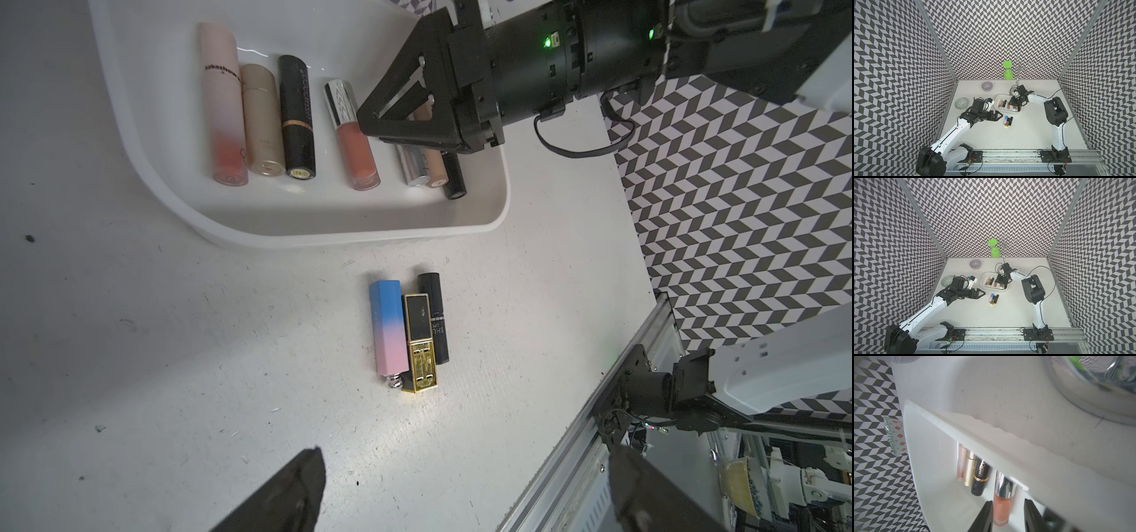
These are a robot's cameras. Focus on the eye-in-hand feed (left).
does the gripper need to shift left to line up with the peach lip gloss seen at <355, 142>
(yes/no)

yes

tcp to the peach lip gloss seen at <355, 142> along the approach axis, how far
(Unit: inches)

8.3 in

